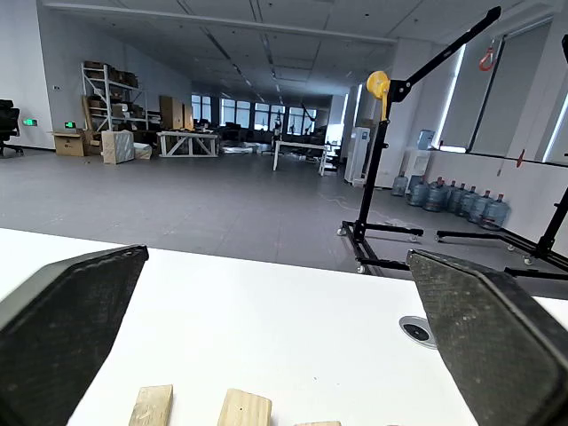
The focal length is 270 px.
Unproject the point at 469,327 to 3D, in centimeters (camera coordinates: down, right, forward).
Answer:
(2.5, 4.9, 7.1)

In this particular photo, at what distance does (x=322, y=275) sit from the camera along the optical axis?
439mm

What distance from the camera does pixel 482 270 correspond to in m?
0.07

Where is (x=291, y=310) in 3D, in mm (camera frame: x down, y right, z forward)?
(101, 10, 348)

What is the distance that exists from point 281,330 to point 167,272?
7.81 inches

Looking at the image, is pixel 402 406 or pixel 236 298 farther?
pixel 236 298

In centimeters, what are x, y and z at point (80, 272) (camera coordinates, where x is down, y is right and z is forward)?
(1.0, -4.9, 6.6)

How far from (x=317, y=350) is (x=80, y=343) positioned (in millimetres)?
251

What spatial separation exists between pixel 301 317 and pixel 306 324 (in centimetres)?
1.4

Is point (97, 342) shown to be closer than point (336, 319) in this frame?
Yes

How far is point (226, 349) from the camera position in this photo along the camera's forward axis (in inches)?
10.92

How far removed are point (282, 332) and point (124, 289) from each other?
25.4 cm

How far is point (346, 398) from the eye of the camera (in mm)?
240

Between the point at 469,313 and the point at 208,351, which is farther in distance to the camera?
the point at 208,351

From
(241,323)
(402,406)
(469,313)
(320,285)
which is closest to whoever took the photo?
(469,313)

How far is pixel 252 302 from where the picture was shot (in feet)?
1.17

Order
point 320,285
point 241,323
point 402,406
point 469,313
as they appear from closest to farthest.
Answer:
point 469,313, point 402,406, point 241,323, point 320,285

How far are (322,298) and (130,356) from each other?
9.30 inches

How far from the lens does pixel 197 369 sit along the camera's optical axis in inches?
9.90

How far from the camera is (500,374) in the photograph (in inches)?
2.64

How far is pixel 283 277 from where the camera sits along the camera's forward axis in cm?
42.0

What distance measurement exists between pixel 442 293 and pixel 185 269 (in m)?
0.39

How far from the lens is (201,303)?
1.114 ft
